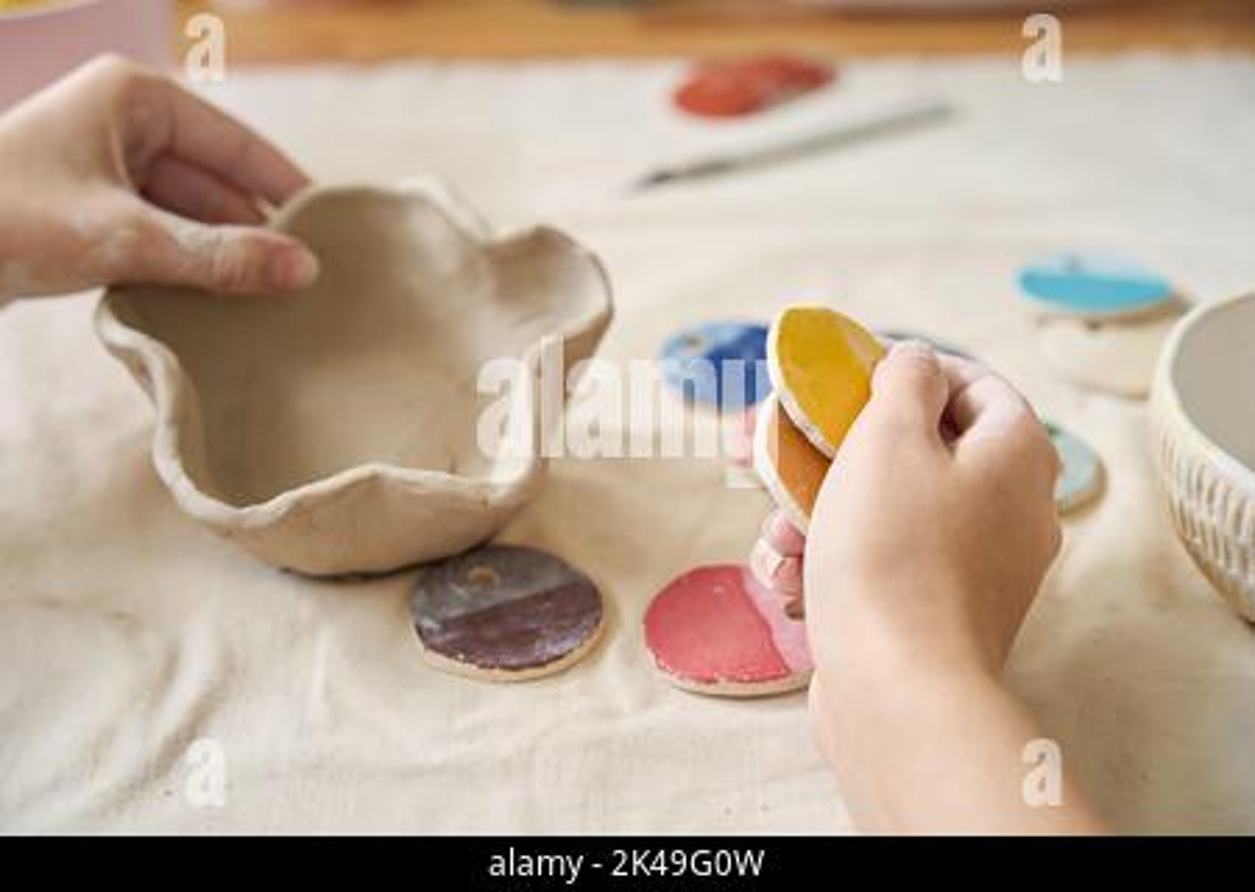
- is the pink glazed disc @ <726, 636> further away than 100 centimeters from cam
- no
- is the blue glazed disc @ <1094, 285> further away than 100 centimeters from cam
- no
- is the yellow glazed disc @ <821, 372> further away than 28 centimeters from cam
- yes
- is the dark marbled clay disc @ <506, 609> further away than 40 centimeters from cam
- yes
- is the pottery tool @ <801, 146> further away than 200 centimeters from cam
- no
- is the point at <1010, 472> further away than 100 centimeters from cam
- no
